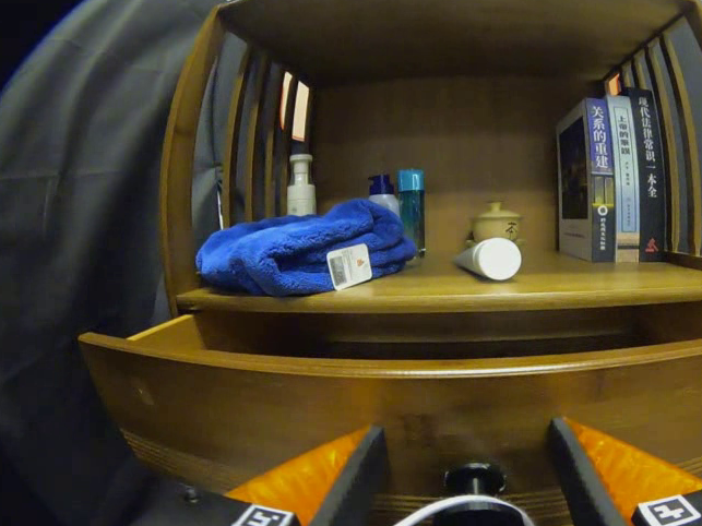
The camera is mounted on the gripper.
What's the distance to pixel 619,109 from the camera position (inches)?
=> About 13.0 inches
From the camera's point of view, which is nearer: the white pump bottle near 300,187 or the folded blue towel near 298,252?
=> The folded blue towel
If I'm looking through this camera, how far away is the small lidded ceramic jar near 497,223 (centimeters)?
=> About 48.8 centimeters
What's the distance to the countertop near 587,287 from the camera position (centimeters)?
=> About 23.3 centimeters
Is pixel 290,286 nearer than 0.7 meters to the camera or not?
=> Yes
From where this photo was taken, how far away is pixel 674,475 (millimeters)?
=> About 54 millimeters
